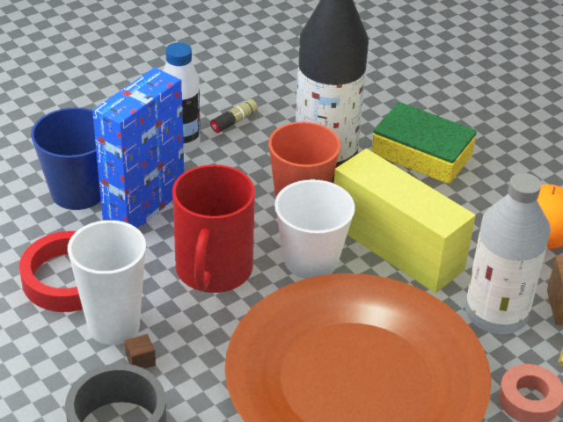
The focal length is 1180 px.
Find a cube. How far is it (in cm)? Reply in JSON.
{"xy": [140, 352], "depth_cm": 116.3}
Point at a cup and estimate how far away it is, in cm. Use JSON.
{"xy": [110, 289], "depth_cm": 113.5}
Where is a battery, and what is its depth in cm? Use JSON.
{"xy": [233, 115], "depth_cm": 146.7}
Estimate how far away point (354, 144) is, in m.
1.371
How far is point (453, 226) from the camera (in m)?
1.230
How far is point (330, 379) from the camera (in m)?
1.171
